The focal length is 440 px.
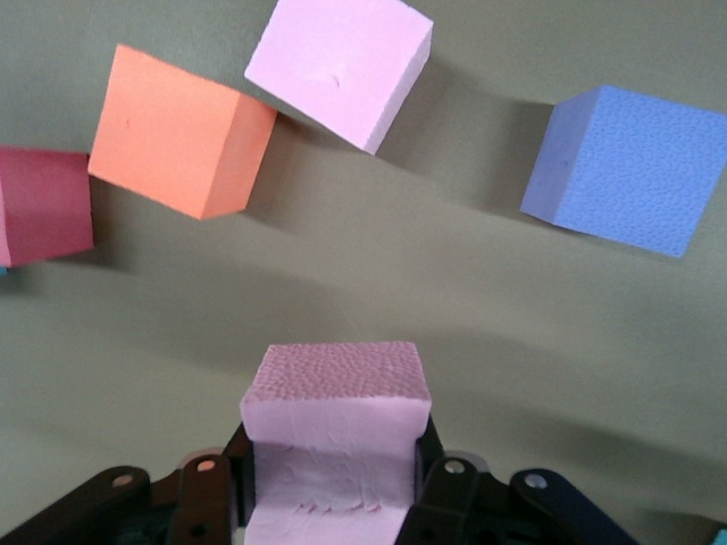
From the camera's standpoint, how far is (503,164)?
24.9cm

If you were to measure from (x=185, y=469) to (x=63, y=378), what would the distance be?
259mm

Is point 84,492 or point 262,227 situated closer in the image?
point 84,492

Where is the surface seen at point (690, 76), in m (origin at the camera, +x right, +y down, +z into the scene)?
(0.170, -0.106, 0.230)

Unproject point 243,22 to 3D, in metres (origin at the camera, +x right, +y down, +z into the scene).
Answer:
(-0.069, -0.143, 0.244)

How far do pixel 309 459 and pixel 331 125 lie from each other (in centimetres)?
13.8

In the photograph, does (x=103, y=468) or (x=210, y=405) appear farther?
(x=103, y=468)

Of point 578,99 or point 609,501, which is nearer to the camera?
point 578,99

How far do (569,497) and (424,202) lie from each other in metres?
0.184

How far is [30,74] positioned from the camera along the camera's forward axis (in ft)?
0.859

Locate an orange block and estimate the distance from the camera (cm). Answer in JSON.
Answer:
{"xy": [177, 131], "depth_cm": 20.2}

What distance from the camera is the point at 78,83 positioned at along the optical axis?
0.260m

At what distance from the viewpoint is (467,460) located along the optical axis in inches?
4.62

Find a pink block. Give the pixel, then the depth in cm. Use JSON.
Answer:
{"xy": [334, 392], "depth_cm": 13.0}

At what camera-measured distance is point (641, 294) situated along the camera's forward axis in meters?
0.259

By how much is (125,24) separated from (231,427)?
260mm

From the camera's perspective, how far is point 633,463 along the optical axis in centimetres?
28.5

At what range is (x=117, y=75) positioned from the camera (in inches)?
7.82

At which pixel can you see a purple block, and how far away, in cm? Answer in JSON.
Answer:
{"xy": [632, 169], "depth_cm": 18.9}

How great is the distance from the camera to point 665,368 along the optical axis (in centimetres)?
26.8
